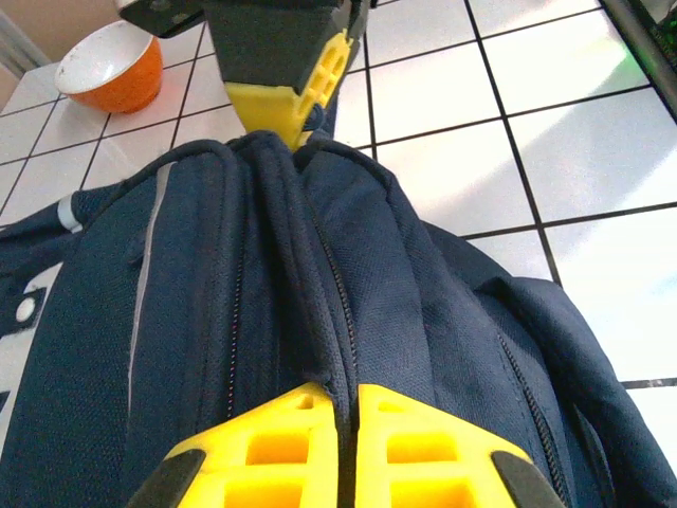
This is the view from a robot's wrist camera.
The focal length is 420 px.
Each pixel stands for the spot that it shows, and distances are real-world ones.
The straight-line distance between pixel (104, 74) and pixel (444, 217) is 0.425 metres.
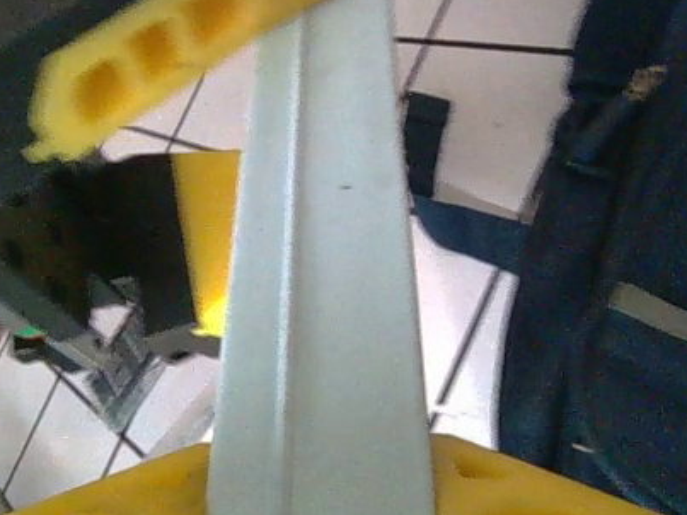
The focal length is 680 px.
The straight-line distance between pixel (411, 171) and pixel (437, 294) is 0.071 metres.
